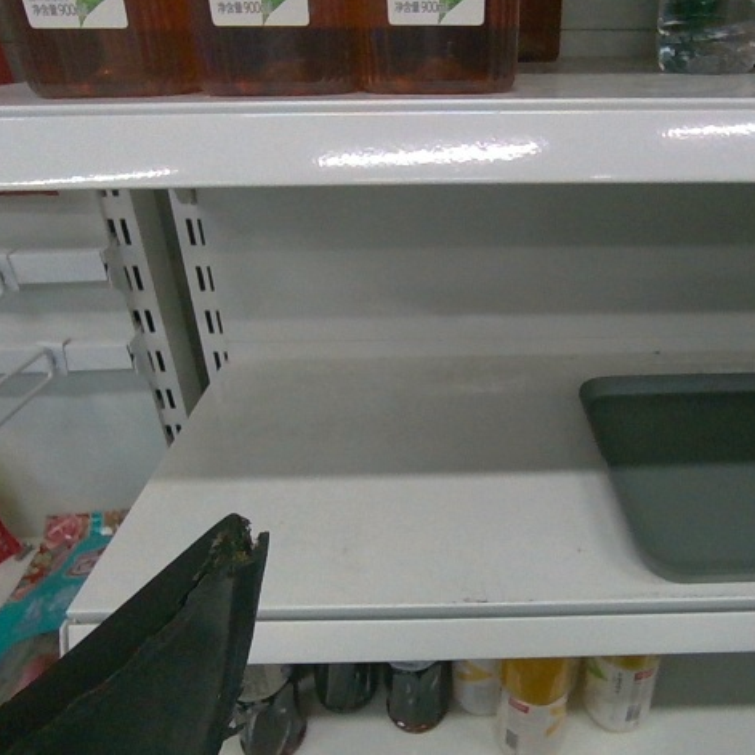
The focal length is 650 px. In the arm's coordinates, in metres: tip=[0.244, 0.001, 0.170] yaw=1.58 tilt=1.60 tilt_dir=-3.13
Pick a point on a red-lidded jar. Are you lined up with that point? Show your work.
Red-lidded jar: pixel (92, 40)
Where the gripper would land, going straight down: below the image
Offset right in the image ~ -0.163 m
Offset up in the image ~ 0.229 m
Image right, in the arm's axes = (cos(yaw), sin(yaw)) = (cos(1.58), sin(1.58)) = (-0.009, 1.000)
Image up, in the arm's axes = (-sin(yaw), cos(yaw)) = (-1.000, -0.009)
Move = offset right * image right + offset up * image up = -0.163 * (-0.009, 1.000) + 0.229 * (-1.000, -0.009) = (-0.228, -0.165) m
Goal = tip + move = (0.244, 0.001) + (-0.228, -0.165) = (0.016, -0.164) m
Length of the move = sqrt((-0.228)**2 + (-0.165)**2) = 0.281 m
Lined up (within 0.02 m)? 0.281 >= 0.02, so no
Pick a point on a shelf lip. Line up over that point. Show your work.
Shelf lip: pixel (609, 125)
Where the gripper would land, going straight down: below the image
Offset right in the image ~ 0.048 m
Offset up in the image ~ 0.184 m
Image right, in the arm's axes = (cos(yaw), sin(yaw)) = (cos(1.58), sin(1.58)) = (-0.009, 1.000)
Image up, in the arm's axes = (-sin(yaw), cos(yaw)) = (-1.000, -0.009)
Move = offset right * image right + offset up * image up = 0.048 * (-0.009, 1.000) + 0.184 * (-1.000, -0.009) = (-0.184, 0.046) m
Goal = tip + move = (0.244, 0.001) + (-0.184, 0.046) = (0.060, 0.047) m
Length of the move = sqrt((-0.184)**2 + 0.046**2) = 0.190 m
Lined up before the move (within 0.02 m)? 0.190 >= 0.02, so no
